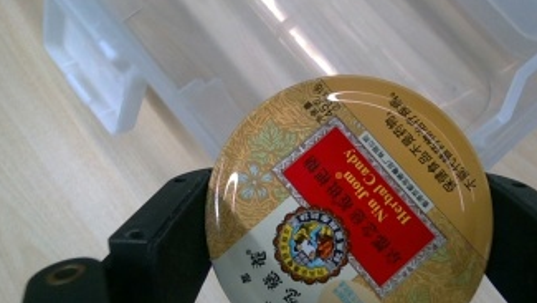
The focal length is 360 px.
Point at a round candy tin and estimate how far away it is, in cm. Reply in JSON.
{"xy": [349, 224], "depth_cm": 8.1}
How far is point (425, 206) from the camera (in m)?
0.081
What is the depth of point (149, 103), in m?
0.244
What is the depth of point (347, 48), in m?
0.258
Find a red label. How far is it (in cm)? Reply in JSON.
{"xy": [332, 176], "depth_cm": 8.2}
